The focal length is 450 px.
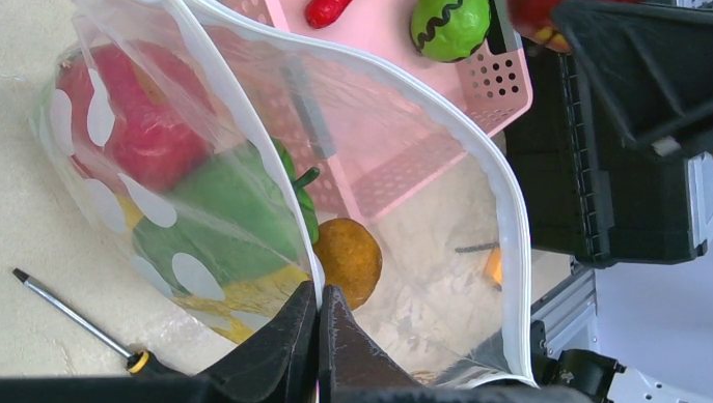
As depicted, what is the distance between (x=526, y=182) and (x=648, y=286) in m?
0.330

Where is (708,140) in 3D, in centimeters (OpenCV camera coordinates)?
(16.7, -2.9, 21.6)

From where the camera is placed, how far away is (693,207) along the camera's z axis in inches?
19.86

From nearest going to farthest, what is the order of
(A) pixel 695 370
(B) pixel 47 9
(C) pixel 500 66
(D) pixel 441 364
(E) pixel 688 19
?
(E) pixel 688 19 < (B) pixel 47 9 < (C) pixel 500 66 < (D) pixel 441 364 < (A) pixel 695 370

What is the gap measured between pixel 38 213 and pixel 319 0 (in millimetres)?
277

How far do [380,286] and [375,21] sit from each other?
0.914 feet

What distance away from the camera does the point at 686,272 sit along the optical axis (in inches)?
27.61

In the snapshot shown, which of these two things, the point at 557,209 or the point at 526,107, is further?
the point at 557,209

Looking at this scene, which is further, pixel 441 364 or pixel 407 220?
pixel 441 364

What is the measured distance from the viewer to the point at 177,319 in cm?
34.3

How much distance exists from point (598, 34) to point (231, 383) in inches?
9.42

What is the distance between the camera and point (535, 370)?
608 mm

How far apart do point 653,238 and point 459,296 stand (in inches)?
9.23

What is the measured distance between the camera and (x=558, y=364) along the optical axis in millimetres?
568

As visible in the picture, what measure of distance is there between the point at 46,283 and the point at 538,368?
1.914ft

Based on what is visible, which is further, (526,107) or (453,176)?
(453,176)

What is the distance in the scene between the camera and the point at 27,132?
0.280m

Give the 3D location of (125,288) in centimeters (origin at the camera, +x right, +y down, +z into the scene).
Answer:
(-16.8, 6.3, 31.7)

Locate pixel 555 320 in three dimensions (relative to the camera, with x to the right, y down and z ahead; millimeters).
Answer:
(327, 197, 736)

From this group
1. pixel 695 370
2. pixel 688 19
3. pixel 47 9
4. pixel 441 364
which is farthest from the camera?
pixel 695 370

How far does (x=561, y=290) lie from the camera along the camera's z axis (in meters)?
0.754

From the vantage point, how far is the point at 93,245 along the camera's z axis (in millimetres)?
305

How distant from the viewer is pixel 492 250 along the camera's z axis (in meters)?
0.617
